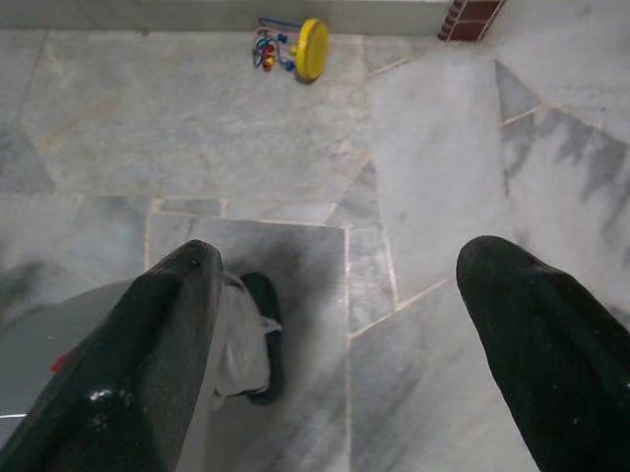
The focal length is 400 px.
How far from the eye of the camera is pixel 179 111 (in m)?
0.65

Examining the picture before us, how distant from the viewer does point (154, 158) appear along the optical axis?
0.65 metres

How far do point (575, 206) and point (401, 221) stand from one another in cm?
27.1

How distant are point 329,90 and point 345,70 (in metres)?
0.04

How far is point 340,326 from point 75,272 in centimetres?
43.4

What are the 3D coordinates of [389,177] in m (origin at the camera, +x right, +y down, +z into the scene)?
(0.117, -0.085, 0.624)

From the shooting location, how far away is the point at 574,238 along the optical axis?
609 mm

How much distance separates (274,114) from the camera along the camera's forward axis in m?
0.64

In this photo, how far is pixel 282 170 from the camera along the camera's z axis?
2.082ft

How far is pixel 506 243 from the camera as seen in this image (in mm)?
90

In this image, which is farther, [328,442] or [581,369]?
[328,442]

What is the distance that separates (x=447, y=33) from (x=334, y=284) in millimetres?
430

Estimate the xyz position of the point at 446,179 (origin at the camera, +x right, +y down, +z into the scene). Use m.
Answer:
(0.206, -0.081, 0.621)

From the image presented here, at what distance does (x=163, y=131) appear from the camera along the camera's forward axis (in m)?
0.65

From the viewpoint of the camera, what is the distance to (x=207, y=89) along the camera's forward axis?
652 mm

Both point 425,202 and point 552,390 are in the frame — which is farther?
point 425,202

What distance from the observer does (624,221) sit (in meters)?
0.61

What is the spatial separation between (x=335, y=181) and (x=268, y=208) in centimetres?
11.4

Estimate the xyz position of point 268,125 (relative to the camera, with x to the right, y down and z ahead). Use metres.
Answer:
(-0.075, -0.171, 0.641)

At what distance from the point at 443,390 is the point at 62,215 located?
0.66 m

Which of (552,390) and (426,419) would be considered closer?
(552,390)
